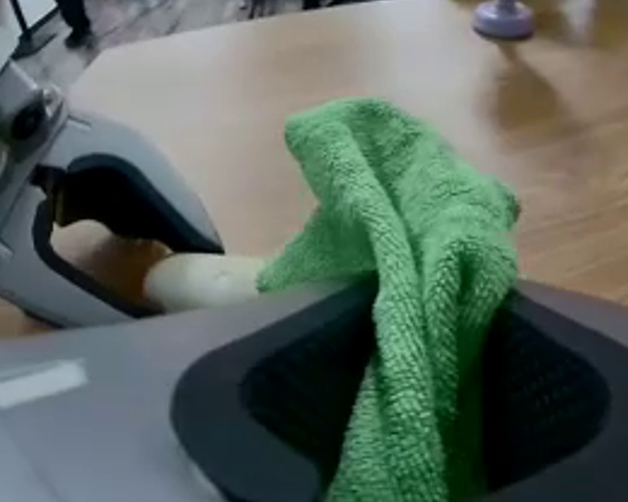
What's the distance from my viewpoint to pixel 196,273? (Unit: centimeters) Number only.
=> 18.9
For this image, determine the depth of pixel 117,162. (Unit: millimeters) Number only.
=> 199
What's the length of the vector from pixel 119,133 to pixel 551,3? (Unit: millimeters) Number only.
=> 504
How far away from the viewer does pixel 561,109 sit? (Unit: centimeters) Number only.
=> 23.5
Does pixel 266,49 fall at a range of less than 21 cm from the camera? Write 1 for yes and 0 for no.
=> 0
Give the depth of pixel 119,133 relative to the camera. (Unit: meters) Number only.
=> 0.203
